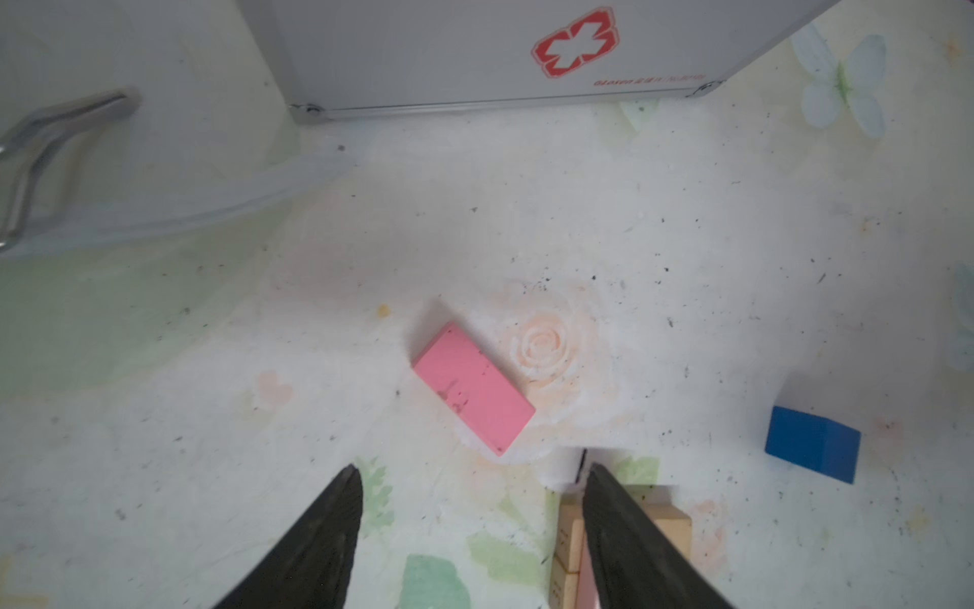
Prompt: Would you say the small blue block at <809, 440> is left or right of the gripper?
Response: right

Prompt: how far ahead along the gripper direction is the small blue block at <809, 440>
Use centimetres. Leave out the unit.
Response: 8.1

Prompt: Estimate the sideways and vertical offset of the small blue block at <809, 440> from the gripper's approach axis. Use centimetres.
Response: right by 20.1 and down by 7.7

